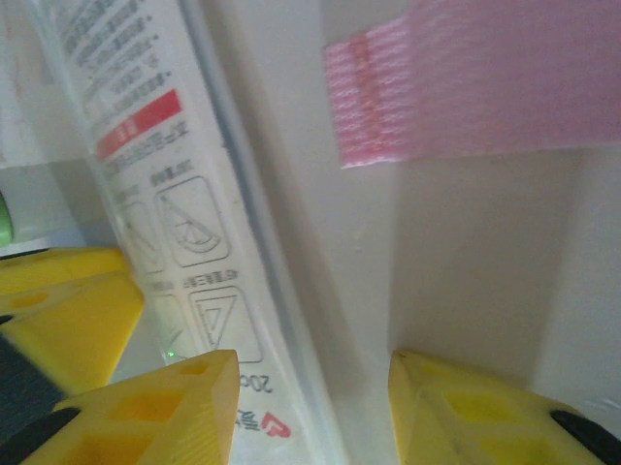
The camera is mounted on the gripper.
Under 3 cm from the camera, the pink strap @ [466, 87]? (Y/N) N
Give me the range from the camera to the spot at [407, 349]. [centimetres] Roughly 9.0 cm from the viewpoint.
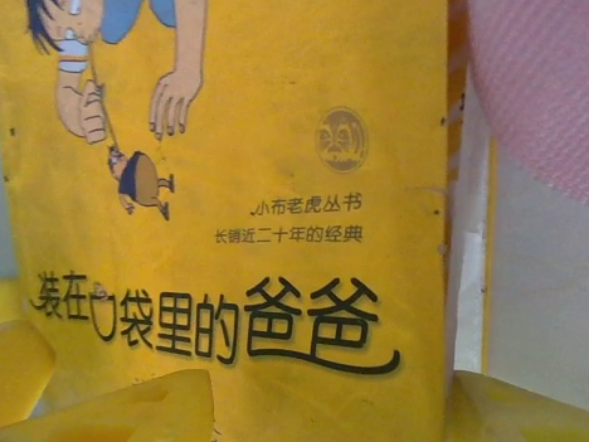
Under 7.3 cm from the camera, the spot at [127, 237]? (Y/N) N
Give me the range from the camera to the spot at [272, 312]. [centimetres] Roughly 9.9 cm from the viewpoint.
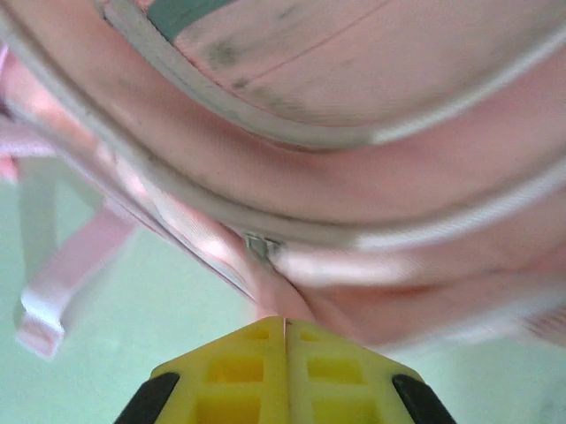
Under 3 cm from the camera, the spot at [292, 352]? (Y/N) N
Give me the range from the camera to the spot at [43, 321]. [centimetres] Roughly 19.6 cm from the viewpoint.
